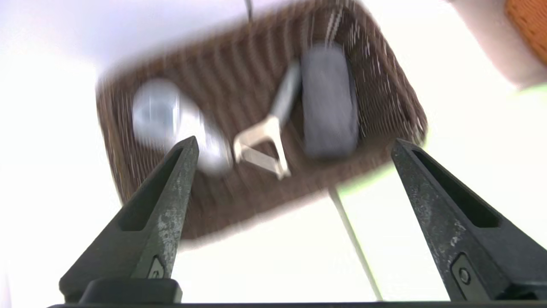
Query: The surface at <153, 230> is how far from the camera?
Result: 73mm
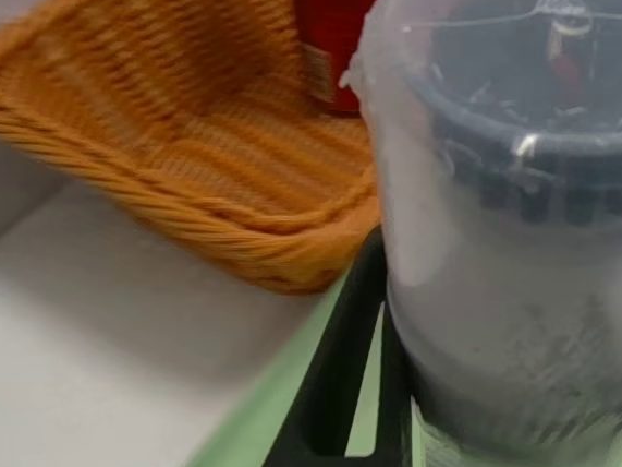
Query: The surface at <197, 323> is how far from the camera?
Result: 334mm
